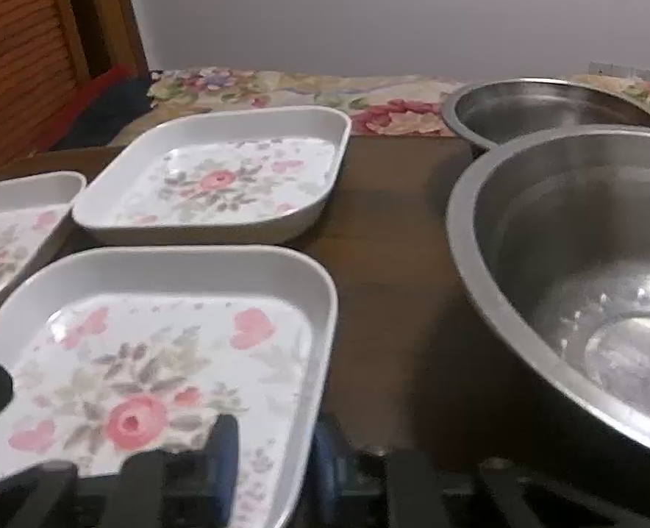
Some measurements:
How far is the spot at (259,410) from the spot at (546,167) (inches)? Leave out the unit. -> 5.9
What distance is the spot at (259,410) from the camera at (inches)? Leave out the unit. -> 6.2
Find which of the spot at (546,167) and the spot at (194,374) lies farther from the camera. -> spot at (546,167)
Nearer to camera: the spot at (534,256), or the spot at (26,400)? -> spot at (26,400)
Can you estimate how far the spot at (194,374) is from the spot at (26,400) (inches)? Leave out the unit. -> 2.4
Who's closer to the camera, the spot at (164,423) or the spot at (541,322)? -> spot at (164,423)
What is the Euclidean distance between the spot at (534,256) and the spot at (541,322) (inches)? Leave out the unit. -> 1.0
